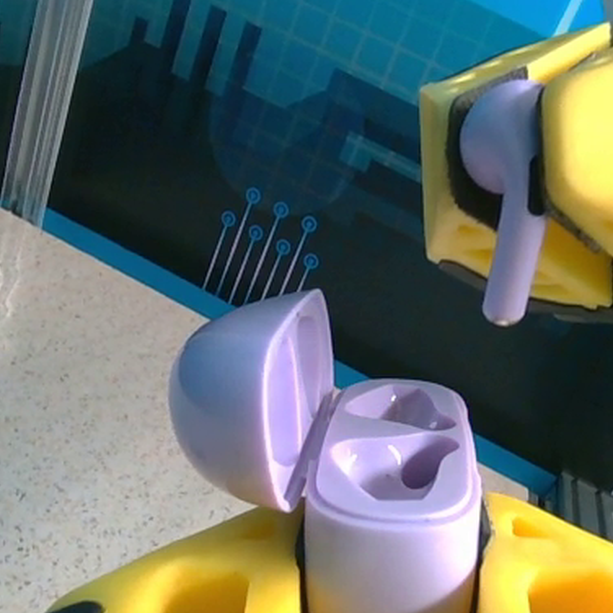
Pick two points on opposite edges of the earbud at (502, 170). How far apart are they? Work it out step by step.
Actual size ≈ 3.3 cm
Edges: (500, 85), (506, 325)
Size in pixels = √((506 − 500)² + (325 − 85)²) = 240 px
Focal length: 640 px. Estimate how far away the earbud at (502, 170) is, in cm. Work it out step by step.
Distance from the camera = focal length × actual size / size in pixels = 640 × 3.3 / 240 = 8.8 cm
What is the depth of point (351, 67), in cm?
65.5
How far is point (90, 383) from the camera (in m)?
0.533
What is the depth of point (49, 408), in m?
0.490
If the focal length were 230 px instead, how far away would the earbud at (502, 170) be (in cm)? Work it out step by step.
Distance from the camera = focal length × actual size / size in pixels = 230 × 3.3 / 240 = 3.2 cm
